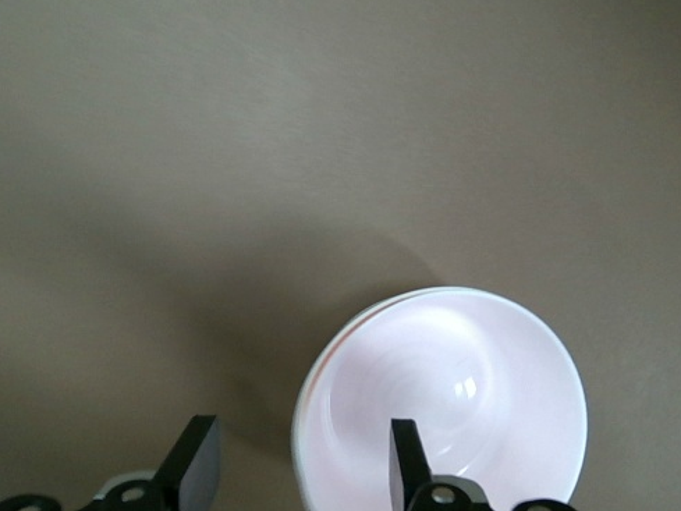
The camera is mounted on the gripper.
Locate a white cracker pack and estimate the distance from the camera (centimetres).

not in this picture

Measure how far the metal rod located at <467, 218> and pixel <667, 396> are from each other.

can't see any metal rod

The bowl located at <471, 389> — depth?

25.1cm

